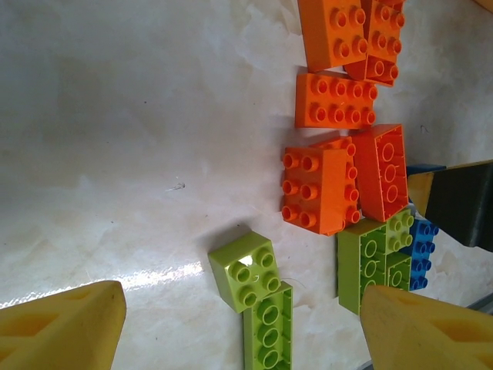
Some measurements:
Prompt: The square green lego @ x=243, y=265 is how far from the square lime green brick @ x=362, y=242 (m)?
Response: 0.103 m

Prompt: would the orange brick @ x=331, y=102 be more than 0.02 m across
Response: yep

Prompt: Which of these two is further from the camera: the square green lego @ x=243, y=265, the square lime green brick @ x=362, y=242?
Response: the square lime green brick

Prompt: Give me the width of the square green lego @ x=243, y=265, please. In m, please.
Response: 0.037 m

Prompt: In this picture, how far from the camera is the orange brick @ x=331, y=102 (m)?
Response: 0.189 m

